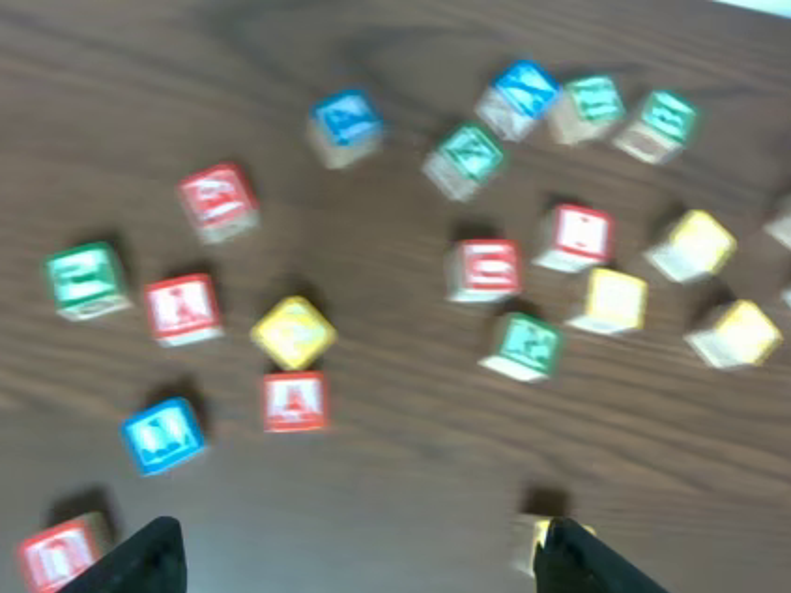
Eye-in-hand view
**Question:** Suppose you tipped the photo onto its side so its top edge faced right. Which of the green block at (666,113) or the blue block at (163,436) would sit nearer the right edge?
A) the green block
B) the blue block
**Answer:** A

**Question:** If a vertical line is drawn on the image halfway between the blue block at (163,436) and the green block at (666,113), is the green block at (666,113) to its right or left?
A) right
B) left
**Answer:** A

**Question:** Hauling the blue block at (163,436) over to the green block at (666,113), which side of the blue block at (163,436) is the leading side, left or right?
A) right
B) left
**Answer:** A

